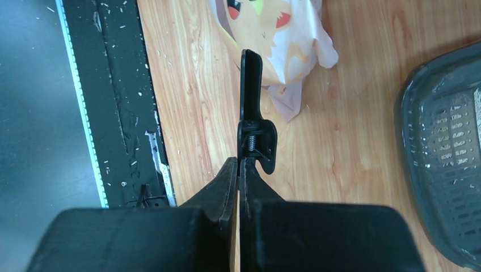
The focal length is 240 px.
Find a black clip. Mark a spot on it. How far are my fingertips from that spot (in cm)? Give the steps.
Where the fingertips would meet: at (228, 164), depth ≈ 14.9 cm
Black clip: at (256, 128), depth ≈ 14.7 cm
Ahead = object depth − fingertip depth = 14.7 − 14.9 = -0.2 cm
Right of the fingertips ≈ 1.7 cm
Down from the fingertips ≈ -2.1 cm
Straight-line distance = √(ahead² + right² + down²) = √((-0.2)² + 1.7² + (-2.1)²) = 2.7 cm
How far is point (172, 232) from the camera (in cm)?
3.2
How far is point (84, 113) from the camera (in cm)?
39.5
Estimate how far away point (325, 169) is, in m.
0.357
